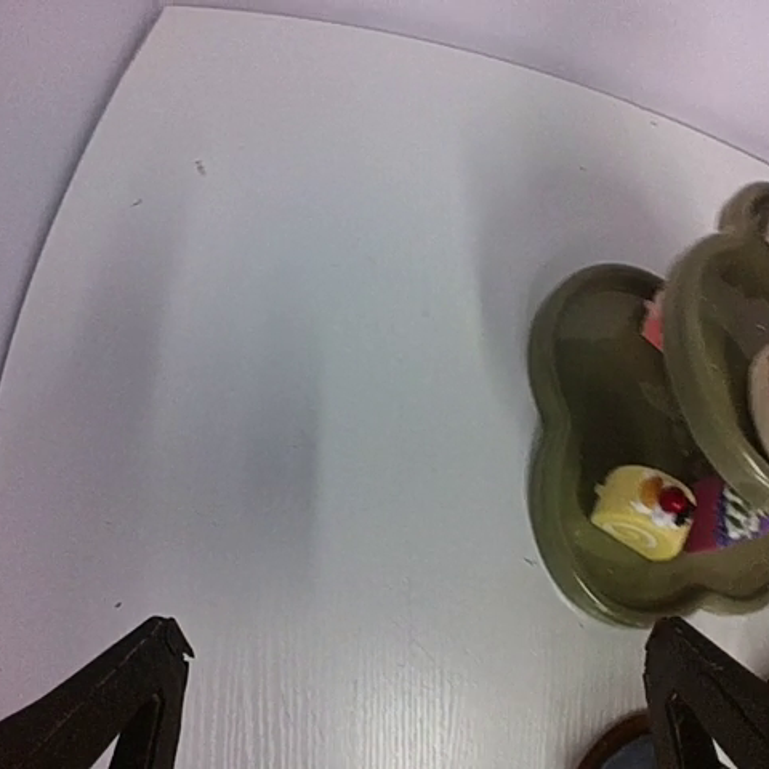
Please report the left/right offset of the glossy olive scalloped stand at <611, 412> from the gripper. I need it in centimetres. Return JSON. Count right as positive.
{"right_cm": 13}
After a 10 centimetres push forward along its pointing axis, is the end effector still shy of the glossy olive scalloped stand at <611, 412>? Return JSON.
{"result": true}
